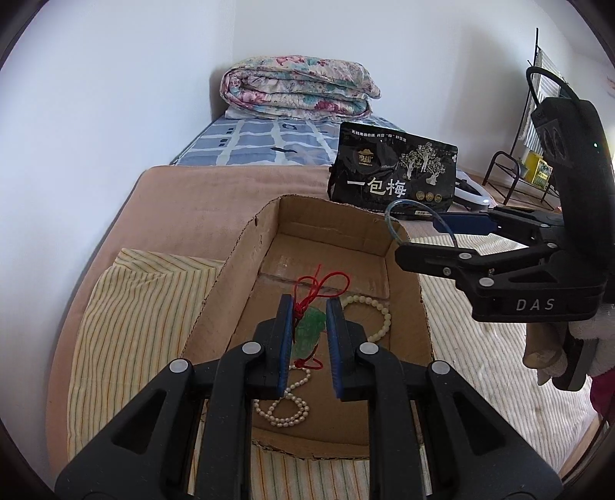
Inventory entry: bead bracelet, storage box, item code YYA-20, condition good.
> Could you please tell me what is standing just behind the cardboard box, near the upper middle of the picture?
It is a black packet with pale tree pictures and Chinese characters printed on it.
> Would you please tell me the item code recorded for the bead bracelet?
The item code recorded for the bead bracelet is YYA-20.
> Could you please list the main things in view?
In view are a cardboard box holding a green pendant on a red cord and strings of pale beads, a black packet, a folded quilt, a bed, a metal rack, and black grippers with a gloved hand.
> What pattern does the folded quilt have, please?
The folded quilt has a colourful floral pattern.
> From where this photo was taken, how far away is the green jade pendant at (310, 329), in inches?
4.6
